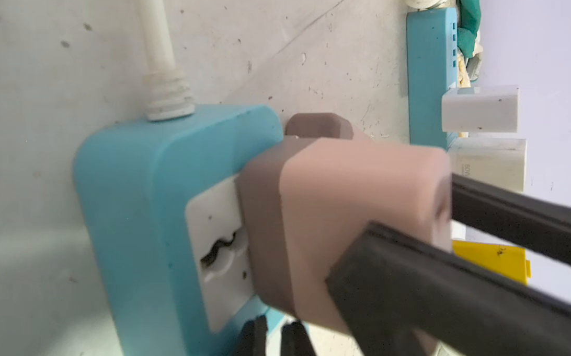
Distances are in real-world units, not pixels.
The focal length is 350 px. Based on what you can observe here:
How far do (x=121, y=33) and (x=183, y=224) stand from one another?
5.4 cm

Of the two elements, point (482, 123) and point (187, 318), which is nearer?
point (187, 318)

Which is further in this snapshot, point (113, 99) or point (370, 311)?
point (113, 99)

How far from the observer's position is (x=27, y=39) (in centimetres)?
7.5

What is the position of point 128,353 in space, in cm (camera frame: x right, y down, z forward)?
(-4.4, 4.6, 10.3)

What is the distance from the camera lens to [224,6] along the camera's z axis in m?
0.122

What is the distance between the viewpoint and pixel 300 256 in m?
0.088

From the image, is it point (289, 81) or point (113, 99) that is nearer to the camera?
point (113, 99)

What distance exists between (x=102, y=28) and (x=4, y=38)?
0.022 metres

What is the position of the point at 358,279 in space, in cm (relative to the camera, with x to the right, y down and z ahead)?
(1.4, 1.8, 7.1)

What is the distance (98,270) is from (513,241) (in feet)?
0.352

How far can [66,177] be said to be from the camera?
0.087 metres

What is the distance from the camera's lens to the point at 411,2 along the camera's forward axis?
0.885 ft

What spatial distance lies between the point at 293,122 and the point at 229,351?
0.305 ft

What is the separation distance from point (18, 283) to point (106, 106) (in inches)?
1.74

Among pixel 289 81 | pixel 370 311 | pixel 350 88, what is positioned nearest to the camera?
pixel 370 311

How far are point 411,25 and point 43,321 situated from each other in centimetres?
30.9

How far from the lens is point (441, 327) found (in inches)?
2.52

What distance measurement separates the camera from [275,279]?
3.72 inches

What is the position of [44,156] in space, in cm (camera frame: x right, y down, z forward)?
(-5.8, -0.5, 8.2)

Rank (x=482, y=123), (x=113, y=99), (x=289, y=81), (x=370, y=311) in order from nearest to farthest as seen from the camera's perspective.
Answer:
(x=370, y=311) < (x=113, y=99) < (x=289, y=81) < (x=482, y=123)

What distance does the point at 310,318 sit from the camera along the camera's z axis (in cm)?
9.3

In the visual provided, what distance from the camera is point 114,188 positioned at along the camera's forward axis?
0.078 metres
